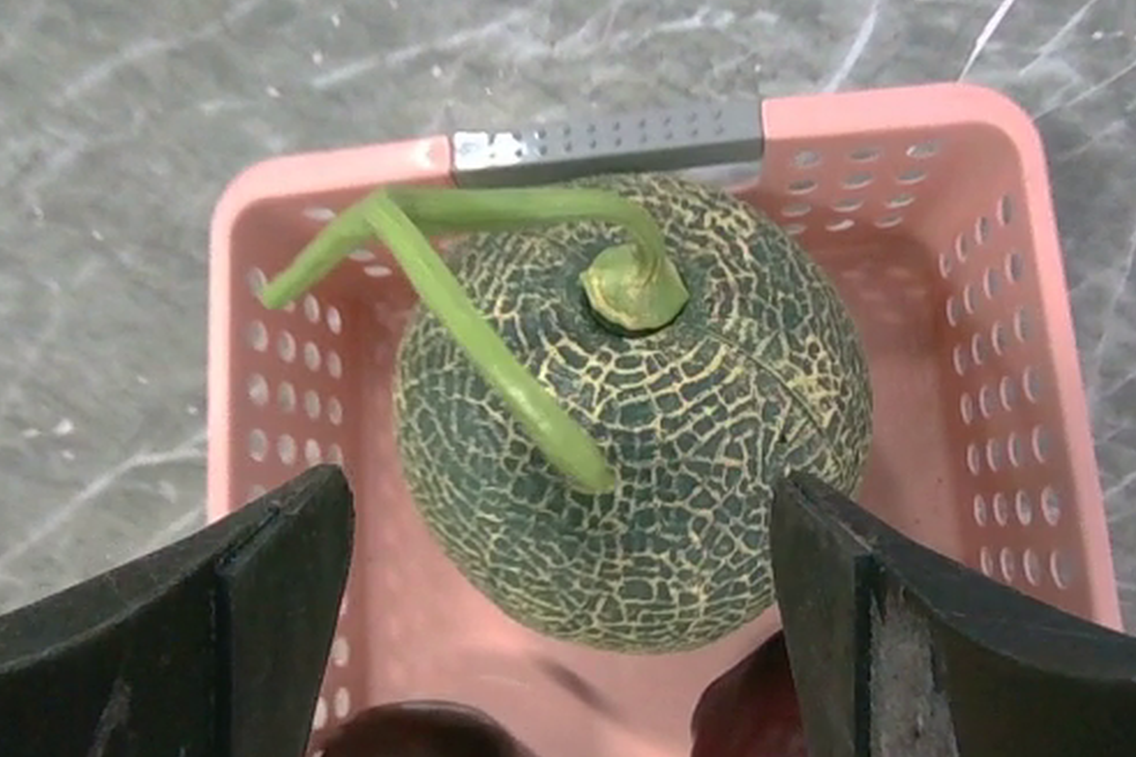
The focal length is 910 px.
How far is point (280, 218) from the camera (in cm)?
24.5
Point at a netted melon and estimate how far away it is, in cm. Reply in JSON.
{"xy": [693, 347], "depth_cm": 18.7}
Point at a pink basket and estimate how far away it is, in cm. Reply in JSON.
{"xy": [913, 188], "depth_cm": 25.3}
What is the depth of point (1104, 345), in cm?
28.7
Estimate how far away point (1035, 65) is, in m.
0.304
